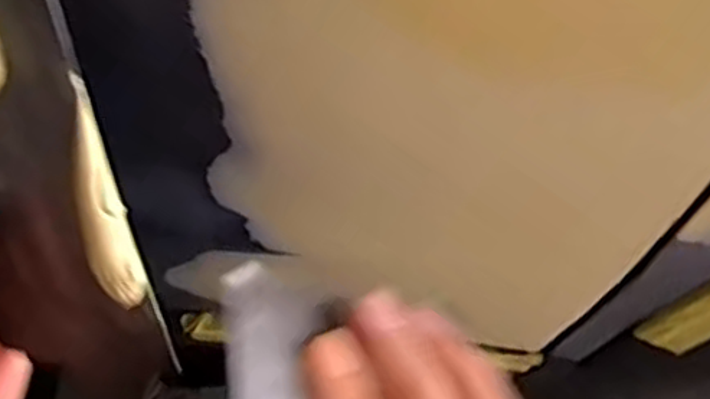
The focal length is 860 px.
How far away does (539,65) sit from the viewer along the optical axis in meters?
0.302

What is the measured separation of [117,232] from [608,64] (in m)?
0.172

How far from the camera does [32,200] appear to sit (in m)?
0.240

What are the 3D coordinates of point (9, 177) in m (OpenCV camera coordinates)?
(-0.099, -0.006, 0.238)

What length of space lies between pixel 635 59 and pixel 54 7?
0.189 metres

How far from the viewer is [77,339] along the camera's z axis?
0.840ft

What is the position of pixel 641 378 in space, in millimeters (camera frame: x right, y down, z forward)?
(168, 106, 551)

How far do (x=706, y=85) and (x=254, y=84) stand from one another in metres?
0.155

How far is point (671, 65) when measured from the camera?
0.295 meters

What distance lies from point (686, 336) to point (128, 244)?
0.346 m

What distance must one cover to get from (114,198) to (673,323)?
34.7cm

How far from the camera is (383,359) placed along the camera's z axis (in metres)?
0.284

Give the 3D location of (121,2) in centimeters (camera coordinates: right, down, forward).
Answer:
(-8.3, -7.0, 29.5)

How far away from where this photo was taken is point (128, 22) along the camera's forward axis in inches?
11.92

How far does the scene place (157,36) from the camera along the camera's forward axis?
31.5cm

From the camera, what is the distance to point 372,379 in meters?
0.280

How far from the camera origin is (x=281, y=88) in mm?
328
